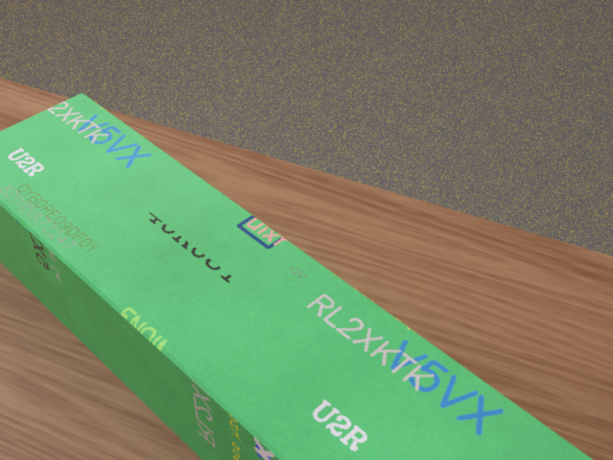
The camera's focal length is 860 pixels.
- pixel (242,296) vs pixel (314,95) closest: Pixel (242,296)
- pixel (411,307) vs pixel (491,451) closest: Pixel (491,451)
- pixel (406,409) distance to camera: 0.193 m
